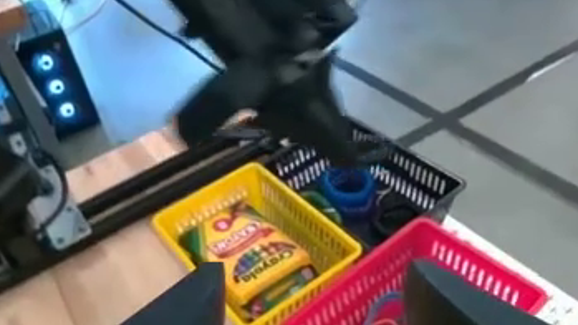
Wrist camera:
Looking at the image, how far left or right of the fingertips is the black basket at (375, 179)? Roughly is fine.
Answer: Right by 9 centimeters.
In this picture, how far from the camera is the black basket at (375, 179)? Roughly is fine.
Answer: 53 centimeters.
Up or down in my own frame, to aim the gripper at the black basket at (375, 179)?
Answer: Down.
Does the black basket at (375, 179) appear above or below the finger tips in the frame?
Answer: Above.
